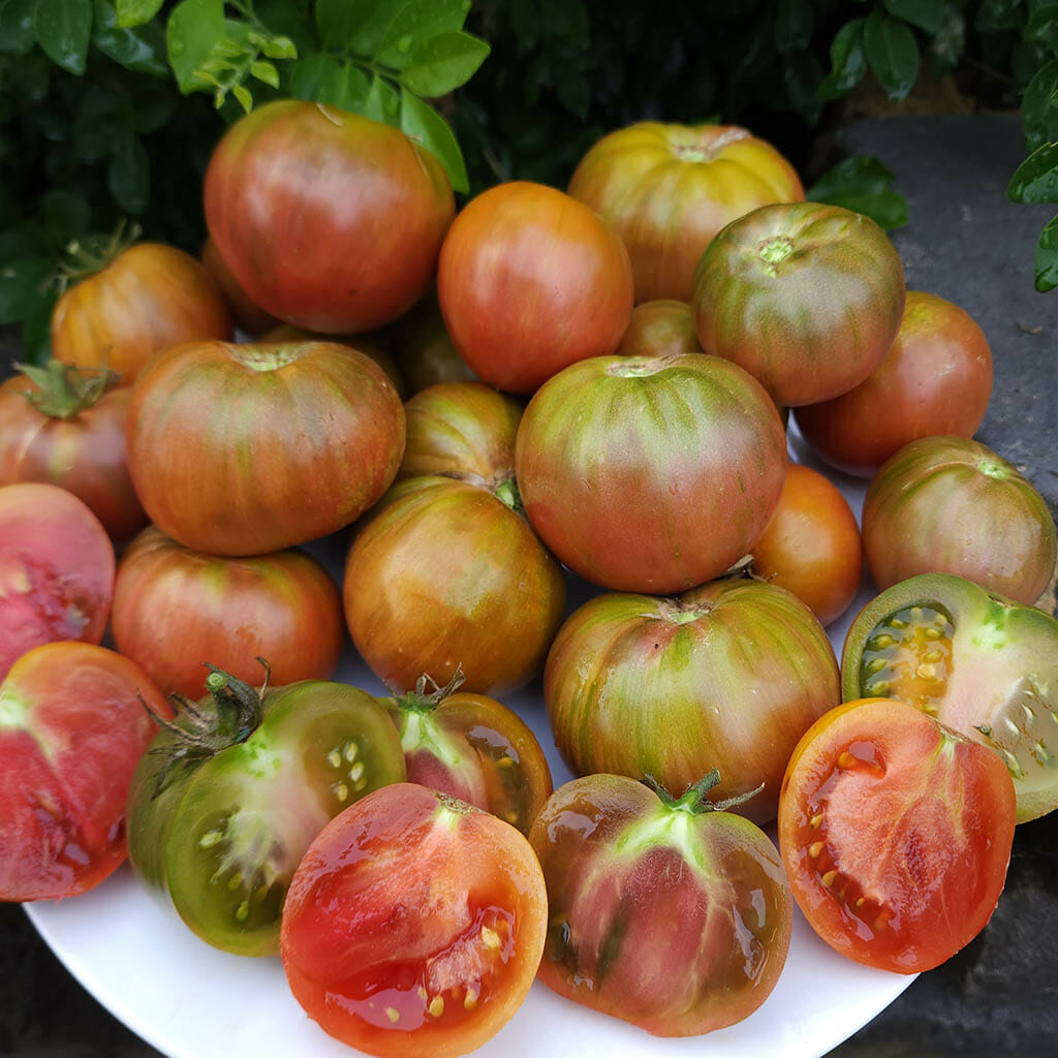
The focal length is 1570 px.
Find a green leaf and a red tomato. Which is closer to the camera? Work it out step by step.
Green leaf: at (433, 136), depth: about 53.8 cm
Red tomato: at (895, 834), depth: about 41.4 cm
Compare the depths: 41.4 < 53.8
Closer: red tomato
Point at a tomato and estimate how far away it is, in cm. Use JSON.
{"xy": [251, 798], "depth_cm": 40.2}
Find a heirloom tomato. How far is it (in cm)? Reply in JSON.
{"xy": [690, 687], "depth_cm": 44.0}
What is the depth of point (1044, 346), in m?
0.634
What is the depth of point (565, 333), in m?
0.502
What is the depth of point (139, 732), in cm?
45.4
